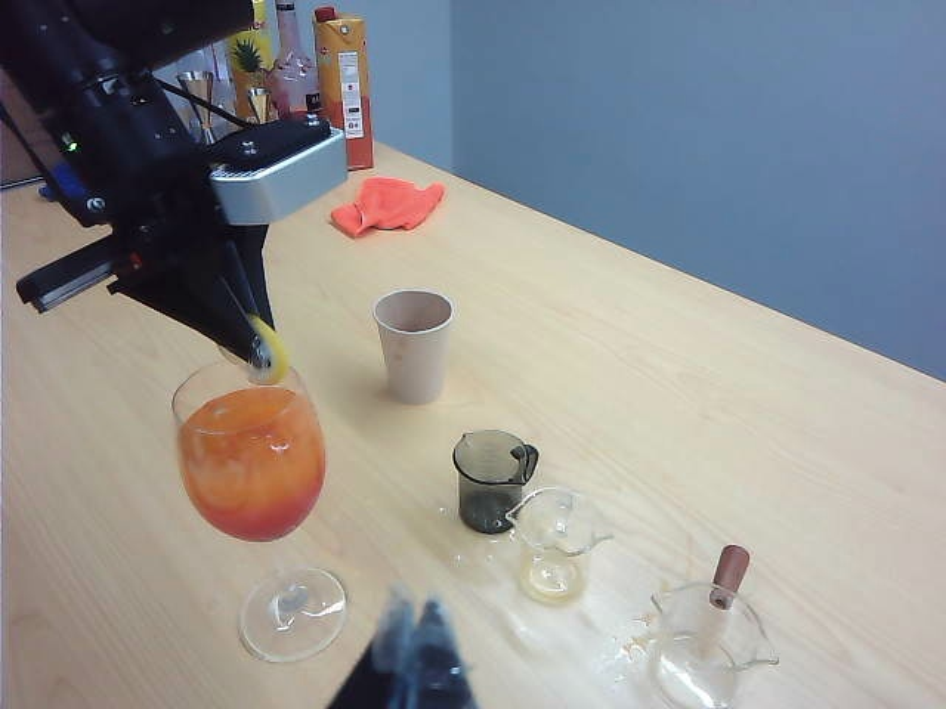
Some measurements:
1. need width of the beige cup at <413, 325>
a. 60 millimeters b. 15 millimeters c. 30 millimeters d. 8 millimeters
a
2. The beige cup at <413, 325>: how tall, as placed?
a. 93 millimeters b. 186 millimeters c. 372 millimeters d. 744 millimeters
a
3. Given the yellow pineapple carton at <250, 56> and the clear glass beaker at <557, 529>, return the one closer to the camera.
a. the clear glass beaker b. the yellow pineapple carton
a
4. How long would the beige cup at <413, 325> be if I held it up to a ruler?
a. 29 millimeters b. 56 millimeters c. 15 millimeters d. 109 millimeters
d
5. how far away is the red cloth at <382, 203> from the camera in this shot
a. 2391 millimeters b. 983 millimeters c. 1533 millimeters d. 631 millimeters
b
